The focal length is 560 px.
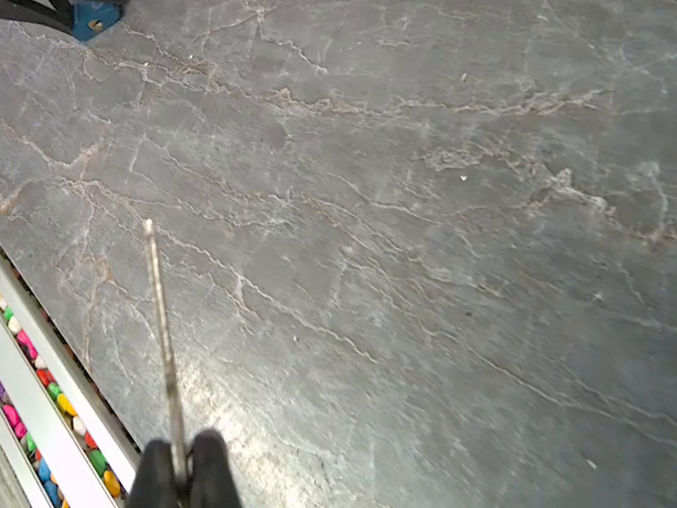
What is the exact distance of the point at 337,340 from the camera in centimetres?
25.2

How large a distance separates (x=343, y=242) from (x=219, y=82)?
113 millimetres

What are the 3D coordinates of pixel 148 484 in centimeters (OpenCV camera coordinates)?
(-2.9, 3.2, 8.4)

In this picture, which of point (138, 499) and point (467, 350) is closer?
point (138, 499)

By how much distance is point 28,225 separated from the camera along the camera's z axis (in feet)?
1.059

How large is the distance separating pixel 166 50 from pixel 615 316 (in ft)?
0.815

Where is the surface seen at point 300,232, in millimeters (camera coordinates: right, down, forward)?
(-19, -10, 266)

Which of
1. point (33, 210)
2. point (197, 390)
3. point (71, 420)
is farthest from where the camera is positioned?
point (33, 210)

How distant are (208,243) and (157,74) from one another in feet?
0.365

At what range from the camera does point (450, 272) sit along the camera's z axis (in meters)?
0.245

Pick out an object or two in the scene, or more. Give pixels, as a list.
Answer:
- key [163,331]

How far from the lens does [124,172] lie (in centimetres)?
30.7

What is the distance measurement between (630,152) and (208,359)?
18.5cm

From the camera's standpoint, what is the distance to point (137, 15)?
333 millimetres

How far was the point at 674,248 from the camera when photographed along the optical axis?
22.7cm

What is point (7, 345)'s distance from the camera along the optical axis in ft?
1.021

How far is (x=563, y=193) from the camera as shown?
0.786ft

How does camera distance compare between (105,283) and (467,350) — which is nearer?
(467,350)
